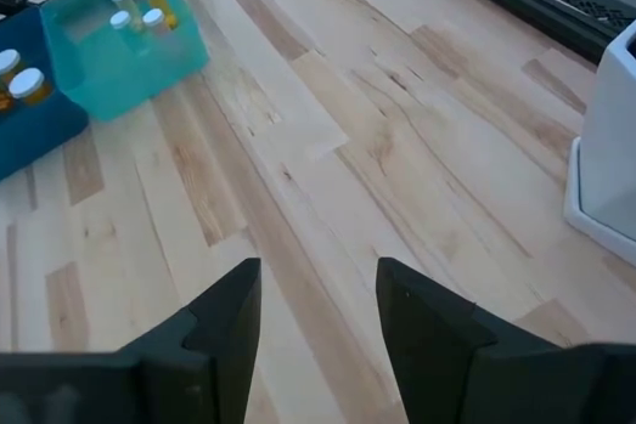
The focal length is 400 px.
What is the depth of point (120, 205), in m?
0.444
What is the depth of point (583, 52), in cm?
38.0
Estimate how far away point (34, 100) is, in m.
0.509
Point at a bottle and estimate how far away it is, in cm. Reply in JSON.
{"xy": [28, 88], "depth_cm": 49.4}
